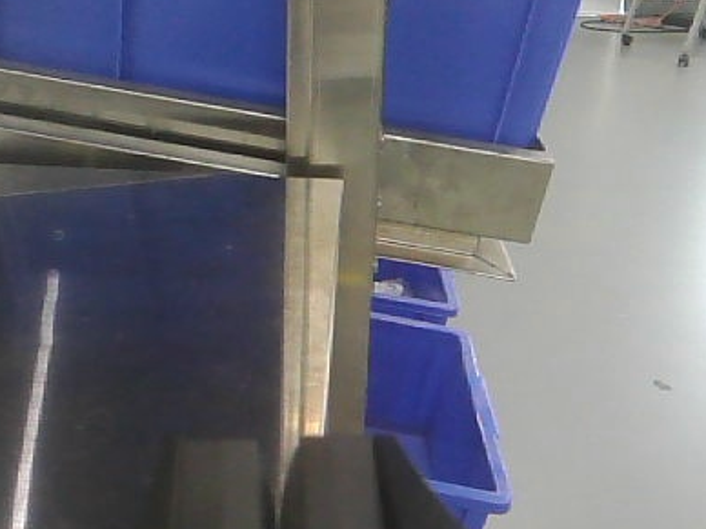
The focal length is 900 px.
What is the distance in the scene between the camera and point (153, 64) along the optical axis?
65.5 cm

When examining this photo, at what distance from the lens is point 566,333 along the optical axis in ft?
6.49

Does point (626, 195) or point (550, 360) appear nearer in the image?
point (550, 360)

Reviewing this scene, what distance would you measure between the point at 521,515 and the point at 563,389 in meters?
0.39

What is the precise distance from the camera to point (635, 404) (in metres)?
1.74

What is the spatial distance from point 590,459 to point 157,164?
116.8 centimetres

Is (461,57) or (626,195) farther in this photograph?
(626,195)

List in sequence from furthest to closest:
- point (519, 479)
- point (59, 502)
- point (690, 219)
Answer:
1. point (690, 219)
2. point (519, 479)
3. point (59, 502)

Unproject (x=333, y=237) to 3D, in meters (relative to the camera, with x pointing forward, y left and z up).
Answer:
(0.536, 0.011, 0.016)

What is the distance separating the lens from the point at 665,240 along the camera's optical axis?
8.292ft

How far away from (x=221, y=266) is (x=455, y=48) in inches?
10.83

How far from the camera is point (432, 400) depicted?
1311mm

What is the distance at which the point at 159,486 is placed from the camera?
101mm

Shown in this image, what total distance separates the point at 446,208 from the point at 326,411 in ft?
1.01

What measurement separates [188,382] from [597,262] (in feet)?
6.81

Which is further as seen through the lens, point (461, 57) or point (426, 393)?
point (426, 393)

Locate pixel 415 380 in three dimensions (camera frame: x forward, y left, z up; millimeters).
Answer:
(1319, -90, -169)

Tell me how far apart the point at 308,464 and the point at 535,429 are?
5.229ft

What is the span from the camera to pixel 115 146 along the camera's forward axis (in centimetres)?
62.7

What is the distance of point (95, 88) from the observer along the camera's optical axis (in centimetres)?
63.0

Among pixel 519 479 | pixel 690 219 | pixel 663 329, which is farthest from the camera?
pixel 690 219

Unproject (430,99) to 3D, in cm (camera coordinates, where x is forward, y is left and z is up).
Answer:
(66.4, -5.6, 12.1)

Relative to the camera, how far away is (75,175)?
59.1 cm
